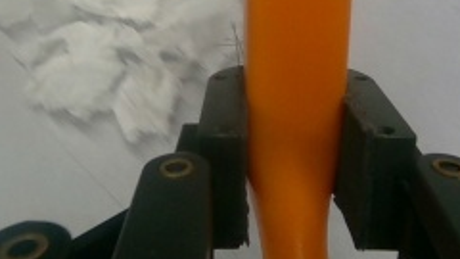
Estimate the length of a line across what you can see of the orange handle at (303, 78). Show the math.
Physical span ≈ 2.0 cm
Endpoints: (248, 78), (344, 78)
Span in pixels = 344 - 248 = 96 px
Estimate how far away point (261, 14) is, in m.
0.085
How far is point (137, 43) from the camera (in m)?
0.228
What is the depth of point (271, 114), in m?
0.088
